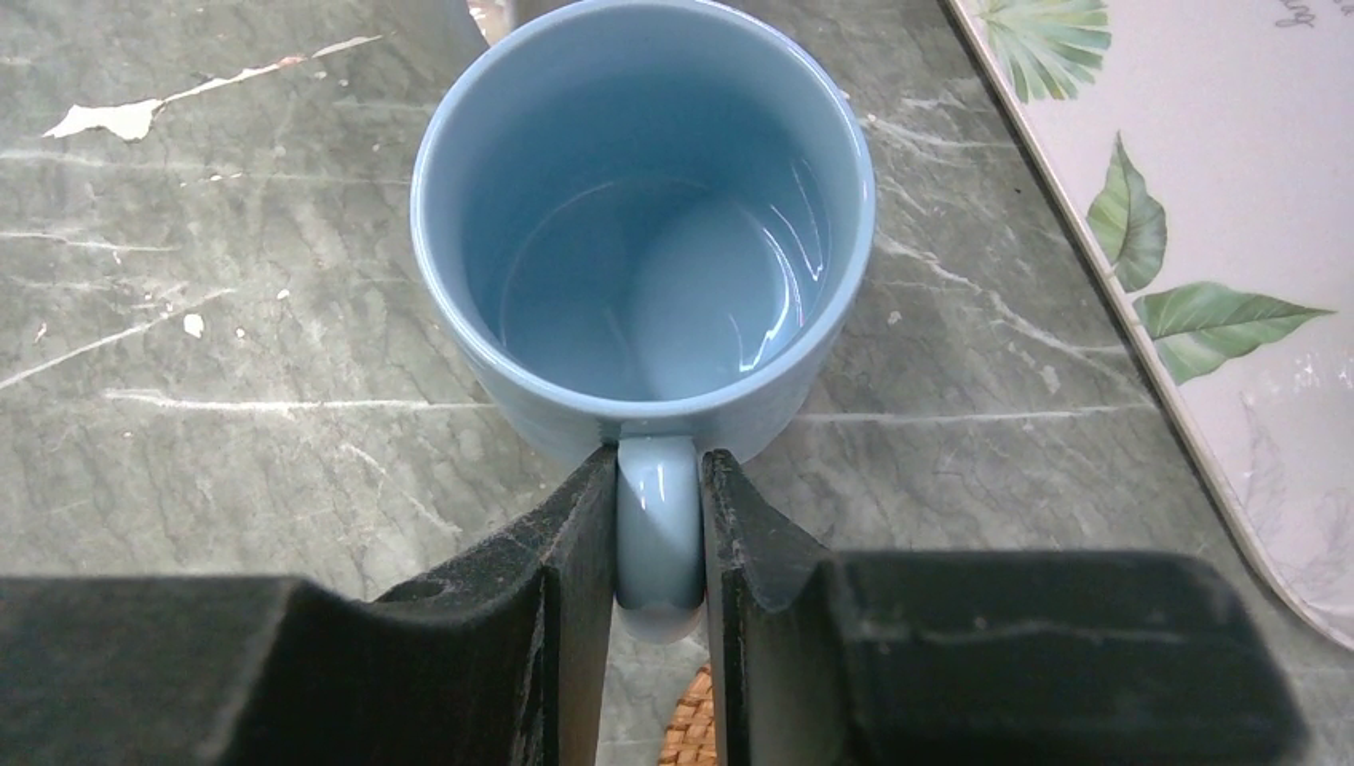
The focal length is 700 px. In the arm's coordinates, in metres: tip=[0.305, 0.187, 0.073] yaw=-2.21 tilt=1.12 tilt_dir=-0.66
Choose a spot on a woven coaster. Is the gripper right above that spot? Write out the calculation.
Woven coaster: pixel (690, 726)
Where the gripper would land: (662, 466)
Offset right in the image ≈ 0.008 m
Offset up in the image ≈ -0.065 m
Image right, in the arm's axes = (cos(yaw), sin(yaw)) = (cos(-2.21), sin(-2.21)) = (-0.597, -0.803)
Image up, in the arm's axes = (-sin(yaw), cos(yaw)) = (0.803, -0.597)
Move = offset right · image right + offset up · image up = 0.008 · (-0.597, -0.803) + (-0.065) · (0.803, -0.597) = (-0.057, 0.032) m
Target = tip + move = (0.305, 0.187) + (-0.057, 0.032) = (0.248, 0.219) m
Distance to move = √((-0.057)² + 0.032²) = 0.065 m
Lined up (within 0.02 m)? 0.065 ≥ 0.02, so no
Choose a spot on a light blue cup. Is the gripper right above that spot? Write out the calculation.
Light blue cup: pixel (639, 224)
Where the gripper would land: (662, 466)
Offset right in the image ≈ -0.007 m
Offset up in the image ≈ 0.070 m
Image right, in the arm's axes = (cos(yaw), sin(yaw)) = (cos(-2.21), sin(-2.21)) = (-0.597, -0.803)
Image up, in the arm's axes = (-sin(yaw), cos(yaw)) = (0.803, -0.597)
Move = offset right · image right + offset up · image up = -0.007 · (-0.597, -0.803) + 0.070 · (0.803, -0.597) = (0.060, -0.036) m
Target = tip + move = (0.305, 0.187) + (0.060, -0.036) = (0.365, 0.151) m
Distance to move = √(0.060² + (-0.036)²) = 0.070 m
Lined up (within 0.02 m)? 0.070 ≥ 0.02, so no
